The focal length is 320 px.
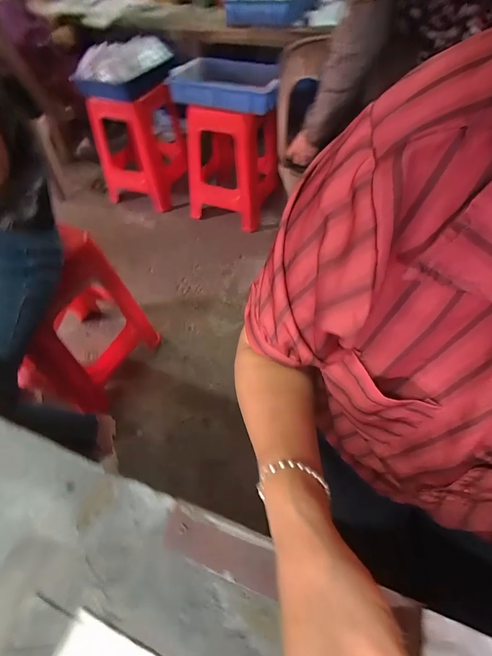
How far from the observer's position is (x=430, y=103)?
145 millimetres

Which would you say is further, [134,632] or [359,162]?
[134,632]

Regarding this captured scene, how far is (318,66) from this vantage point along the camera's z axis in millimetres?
890

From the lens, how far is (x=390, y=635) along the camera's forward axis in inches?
5.75

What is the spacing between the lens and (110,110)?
1.474 meters

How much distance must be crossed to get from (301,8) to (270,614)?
205.5 centimetres

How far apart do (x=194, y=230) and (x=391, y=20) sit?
1.153 m

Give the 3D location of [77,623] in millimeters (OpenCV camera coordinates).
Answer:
(-127, 222, 229)

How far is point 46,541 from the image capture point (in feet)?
0.863

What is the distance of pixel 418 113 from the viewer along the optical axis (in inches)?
5.78

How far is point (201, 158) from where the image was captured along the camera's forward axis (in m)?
1.486

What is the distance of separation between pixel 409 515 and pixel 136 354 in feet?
3.129

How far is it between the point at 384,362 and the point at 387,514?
0.226m

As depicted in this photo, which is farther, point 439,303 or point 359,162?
point 439,303

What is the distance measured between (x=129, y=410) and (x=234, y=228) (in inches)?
42.81

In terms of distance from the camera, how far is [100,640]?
8.79 inches

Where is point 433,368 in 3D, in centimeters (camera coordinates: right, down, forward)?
(13.2, 2.9, 22.8)

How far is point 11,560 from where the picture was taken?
257mm

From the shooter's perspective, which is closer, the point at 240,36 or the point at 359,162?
the point at 359,162

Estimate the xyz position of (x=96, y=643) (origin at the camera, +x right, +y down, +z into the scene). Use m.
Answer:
(-0.109, 0.231, 0.222)

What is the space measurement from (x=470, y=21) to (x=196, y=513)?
35.19 inches

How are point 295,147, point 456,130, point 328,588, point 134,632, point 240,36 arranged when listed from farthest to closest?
point 240,36
point 295,147
point 134,632
point 328,588
point 456,130

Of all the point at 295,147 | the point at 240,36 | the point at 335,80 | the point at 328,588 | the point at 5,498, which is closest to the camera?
the point at 328,588
